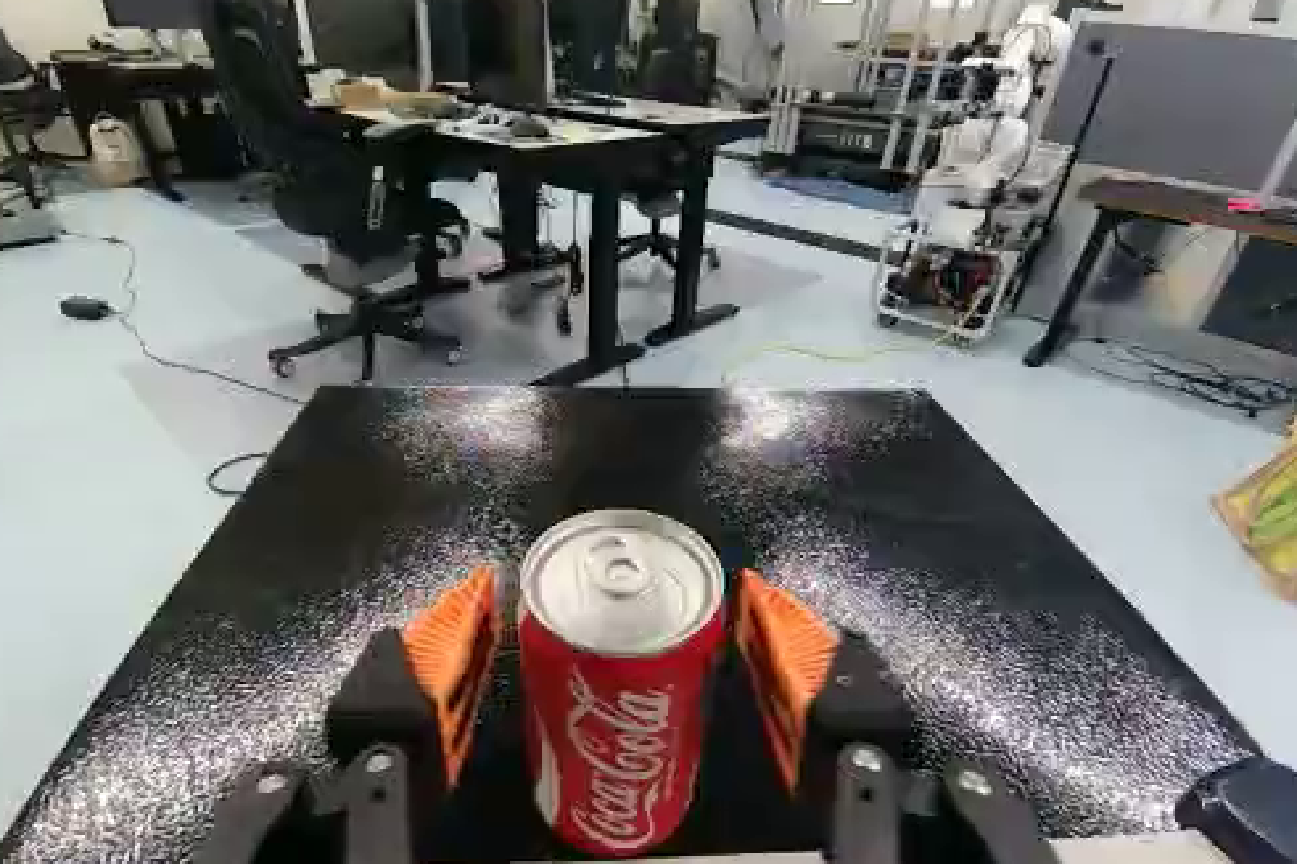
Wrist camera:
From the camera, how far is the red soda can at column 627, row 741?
16.5cm
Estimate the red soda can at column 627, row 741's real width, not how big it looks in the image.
5.1cm
